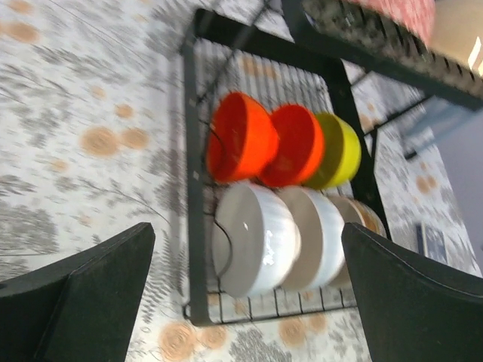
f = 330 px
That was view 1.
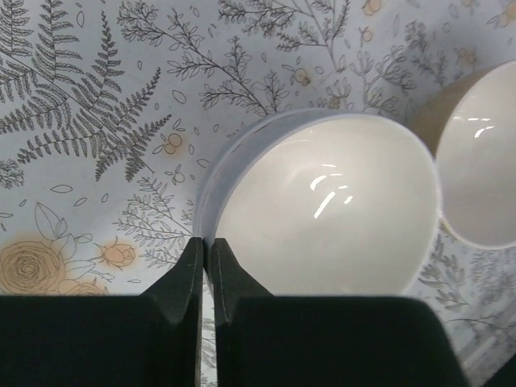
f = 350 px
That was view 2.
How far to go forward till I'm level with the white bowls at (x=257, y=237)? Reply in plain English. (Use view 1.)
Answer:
About 2.9 inches along the axis.
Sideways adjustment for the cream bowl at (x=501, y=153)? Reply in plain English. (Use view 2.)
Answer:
My estimate is 8.1 inches right.
